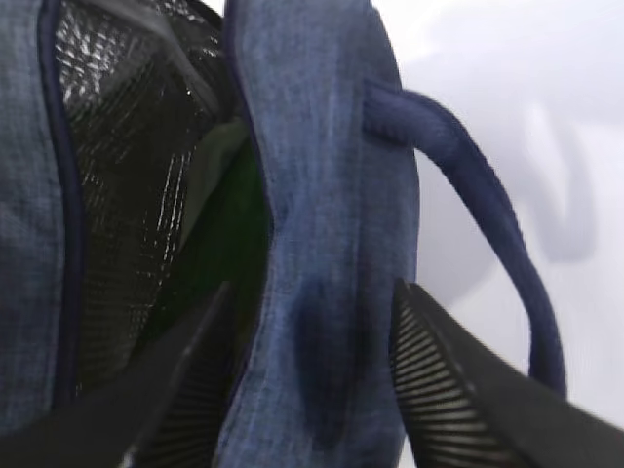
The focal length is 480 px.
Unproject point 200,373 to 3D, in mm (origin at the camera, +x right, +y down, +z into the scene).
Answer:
(-21, 30, 90)

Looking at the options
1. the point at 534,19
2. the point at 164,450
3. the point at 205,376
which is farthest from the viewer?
the point at 534,19

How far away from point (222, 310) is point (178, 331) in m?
0.014

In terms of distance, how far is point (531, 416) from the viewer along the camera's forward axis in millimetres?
66

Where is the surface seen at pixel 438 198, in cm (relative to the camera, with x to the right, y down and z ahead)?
(8.1, -1.2, 31.4)

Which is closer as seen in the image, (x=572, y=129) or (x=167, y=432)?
(x=167, y=432)

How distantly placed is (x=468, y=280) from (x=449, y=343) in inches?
8.55

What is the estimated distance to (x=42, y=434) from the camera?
62 millimetres

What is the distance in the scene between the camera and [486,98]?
0.323 metres

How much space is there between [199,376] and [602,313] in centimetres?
25.2

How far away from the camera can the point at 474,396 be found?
0.072 meters

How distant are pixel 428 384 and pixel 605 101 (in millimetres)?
280

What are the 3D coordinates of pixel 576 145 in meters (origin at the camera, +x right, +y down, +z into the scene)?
(0.161, -0.043, 0.295)

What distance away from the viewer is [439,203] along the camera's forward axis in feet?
1.027

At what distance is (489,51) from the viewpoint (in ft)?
1.091

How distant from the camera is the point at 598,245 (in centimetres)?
27.6

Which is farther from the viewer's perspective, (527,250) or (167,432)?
(527,250)

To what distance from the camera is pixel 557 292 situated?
0.275 meters

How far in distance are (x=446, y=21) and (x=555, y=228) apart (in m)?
0.169

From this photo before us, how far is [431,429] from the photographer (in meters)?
0.090

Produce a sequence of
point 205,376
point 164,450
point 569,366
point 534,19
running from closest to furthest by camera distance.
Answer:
point 164,450 → point 205,376 → point 569,366 → point 534,19

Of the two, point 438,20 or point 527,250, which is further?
point 438,20
